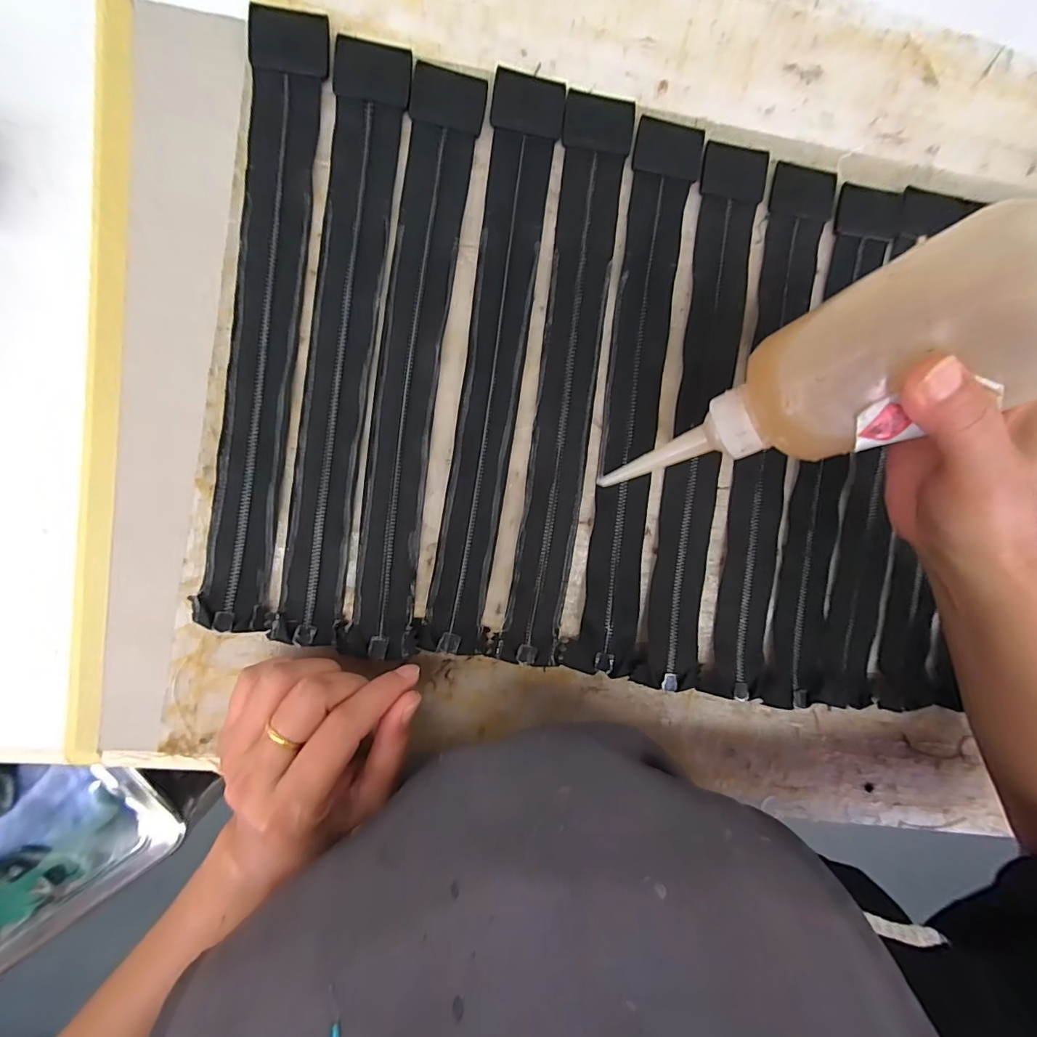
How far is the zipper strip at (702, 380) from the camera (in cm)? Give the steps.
Edge pixels: (737, 148), (661, 684)
True size ≈ 29.9 cm
Size in the image = √((737 − 661)² + (684 − 148)²) = 541 px
Focal length ≈ 480 px
Depth = focal length × true size ÷ size in the image = 480 × 29.9 ÷ 541 = 26.5 cm
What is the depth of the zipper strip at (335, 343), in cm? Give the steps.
Edge pixels: (373, 45), (312, 646)
True size ≈ 30.5 cm
Size in the image = √((373 − 312)² + (646 − 45)²) = 604 px
Depth = focal length × true size ÷ size in the image = 480 × 30.5 ÷ 604 = 24.2 cm
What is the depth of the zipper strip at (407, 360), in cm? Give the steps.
Edge pixels: (452, 71), (381, 657)
True size ≈ 30.5 cm
Size in the image = √((452 − 381)² + (657 − 71)²) = 590 px
Depth = focal length × true size ÷ size in the image = 480 × 30.5 ÷ 590 = 24.8 cm
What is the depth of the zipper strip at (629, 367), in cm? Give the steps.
Edge pixels: (671, 126), (597, 670)
True size ≈ 29.6 cm
Size in the image = √((671 − 597)² + (670 − 126)²) = 549 px
Depth = focal length × true size ÷ size in the image = 480 × 29.6 ÷ 549 = 25.9 cm
